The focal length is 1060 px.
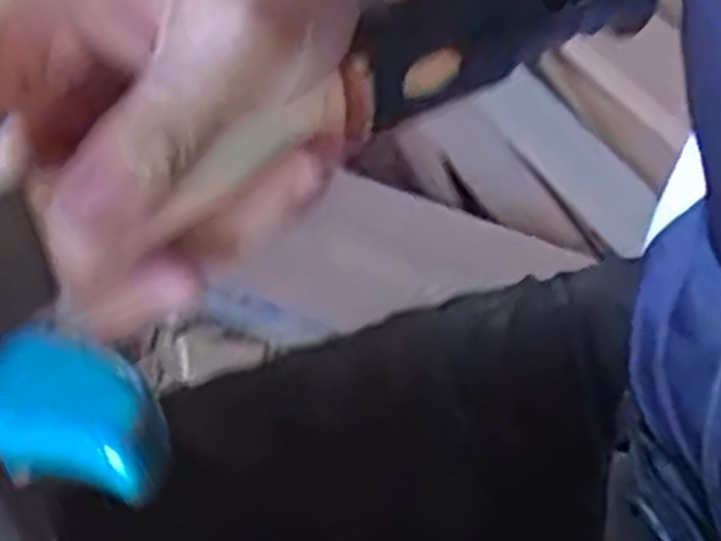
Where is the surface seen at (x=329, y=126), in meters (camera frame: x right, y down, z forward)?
(-0.008, -0.039, 0.287)

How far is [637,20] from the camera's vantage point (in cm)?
40.1

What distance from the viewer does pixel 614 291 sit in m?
0.547

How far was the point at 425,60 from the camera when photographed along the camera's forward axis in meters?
0.309

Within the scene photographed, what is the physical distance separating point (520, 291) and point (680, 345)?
0.161m

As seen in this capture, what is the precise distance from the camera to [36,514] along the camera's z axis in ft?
0.744

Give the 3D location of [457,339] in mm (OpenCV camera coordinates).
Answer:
(49, 35, 542)

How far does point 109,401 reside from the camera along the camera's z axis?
28.9cm

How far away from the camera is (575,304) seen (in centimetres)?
54.8

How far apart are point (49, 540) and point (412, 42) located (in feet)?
0.548

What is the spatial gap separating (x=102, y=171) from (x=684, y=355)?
0.272 metres

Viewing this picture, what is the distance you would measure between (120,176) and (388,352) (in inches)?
12.67

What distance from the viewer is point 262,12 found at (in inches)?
9.45

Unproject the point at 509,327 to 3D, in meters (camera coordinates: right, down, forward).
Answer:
(0.076, 0.028, 0.542)

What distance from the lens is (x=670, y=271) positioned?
1.458 feet

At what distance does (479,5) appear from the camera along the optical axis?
33.4 cm

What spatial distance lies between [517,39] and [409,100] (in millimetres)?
53

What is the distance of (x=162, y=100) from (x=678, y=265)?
10.78 inches
